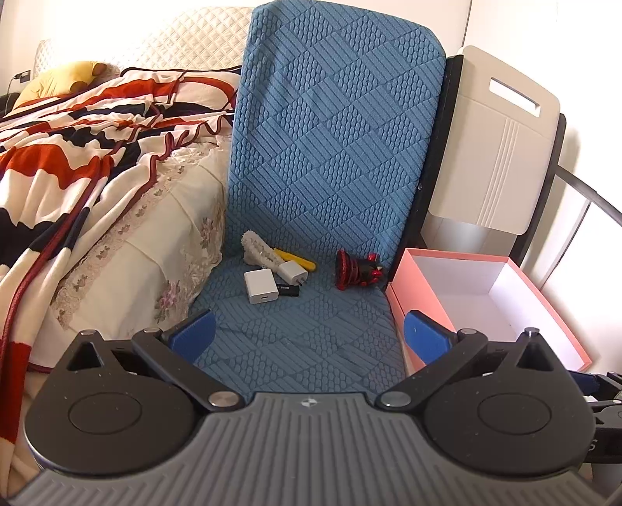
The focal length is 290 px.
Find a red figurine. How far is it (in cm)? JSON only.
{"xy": [355, 268], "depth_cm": 57.5}
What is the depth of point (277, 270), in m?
0.584
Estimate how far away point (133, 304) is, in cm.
29.7
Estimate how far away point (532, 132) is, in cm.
43.4
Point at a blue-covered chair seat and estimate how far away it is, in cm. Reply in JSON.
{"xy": [303, 330], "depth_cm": 47.9}
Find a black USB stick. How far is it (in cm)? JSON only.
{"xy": [288, 290], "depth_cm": 54.8}
